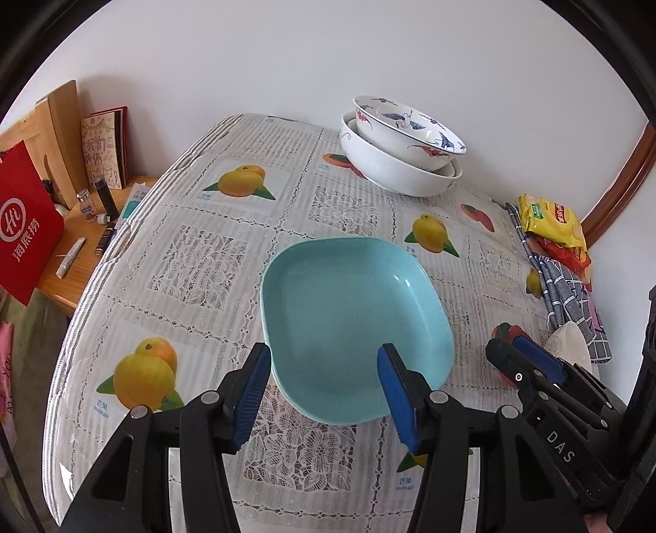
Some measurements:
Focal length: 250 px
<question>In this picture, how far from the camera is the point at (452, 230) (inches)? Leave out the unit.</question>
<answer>12.6</answer>
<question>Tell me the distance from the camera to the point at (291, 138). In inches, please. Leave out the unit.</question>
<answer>14.1</answer>
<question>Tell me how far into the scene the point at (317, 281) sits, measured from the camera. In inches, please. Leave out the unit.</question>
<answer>8.4</answer>
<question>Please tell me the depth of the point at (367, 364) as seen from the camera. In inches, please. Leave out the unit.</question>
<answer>7.5</answer>
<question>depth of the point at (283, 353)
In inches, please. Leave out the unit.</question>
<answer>6.9</answer>
